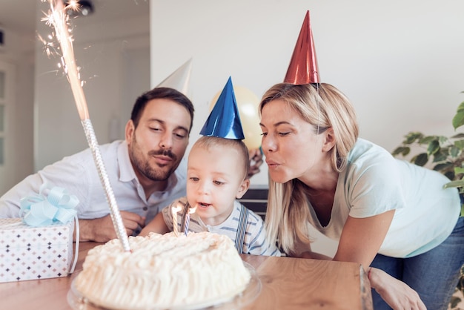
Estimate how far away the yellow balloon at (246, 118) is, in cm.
164.0
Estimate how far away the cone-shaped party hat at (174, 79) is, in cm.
171.7
